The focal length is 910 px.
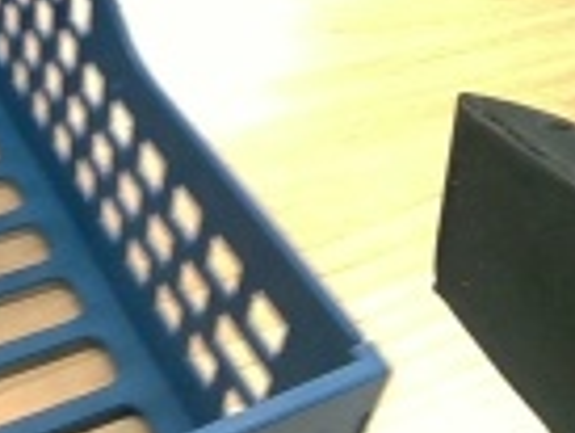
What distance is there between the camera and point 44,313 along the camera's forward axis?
0.267 meters

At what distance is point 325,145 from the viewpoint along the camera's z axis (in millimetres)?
351

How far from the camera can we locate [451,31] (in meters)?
0.422

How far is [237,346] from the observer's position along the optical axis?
10.55 inches

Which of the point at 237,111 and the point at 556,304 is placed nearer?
the point at 556,304

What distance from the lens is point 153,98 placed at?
21.6 cm

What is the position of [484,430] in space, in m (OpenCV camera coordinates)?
(0.051, 0.058, 0.280)

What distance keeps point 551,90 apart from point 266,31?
0.382ft

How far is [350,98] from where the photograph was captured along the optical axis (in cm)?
37.3

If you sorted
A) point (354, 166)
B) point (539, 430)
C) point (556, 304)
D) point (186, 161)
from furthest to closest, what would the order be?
1. point (354, 166)
2. point (539, 430)
3. point (186, 161)
4. point (556, 304)

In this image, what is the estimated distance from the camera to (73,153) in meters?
0.274

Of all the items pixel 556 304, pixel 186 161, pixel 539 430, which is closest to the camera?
pixel 556 304

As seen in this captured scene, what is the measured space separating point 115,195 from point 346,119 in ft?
0.434

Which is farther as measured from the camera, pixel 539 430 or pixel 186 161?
pixel 539 430

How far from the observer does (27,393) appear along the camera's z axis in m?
0.249

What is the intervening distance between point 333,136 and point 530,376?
0.265 metres

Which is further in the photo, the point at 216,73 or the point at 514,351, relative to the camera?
the point at 216,73

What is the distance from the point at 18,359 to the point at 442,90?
0.701ft

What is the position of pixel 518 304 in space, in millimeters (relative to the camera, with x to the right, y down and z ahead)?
(21, 8, 96)

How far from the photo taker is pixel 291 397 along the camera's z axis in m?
0.157

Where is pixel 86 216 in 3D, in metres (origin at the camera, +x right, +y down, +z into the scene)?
(-0.062, 0.000, 0.277)

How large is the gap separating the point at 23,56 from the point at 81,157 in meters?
0.048

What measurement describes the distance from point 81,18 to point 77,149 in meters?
0.045
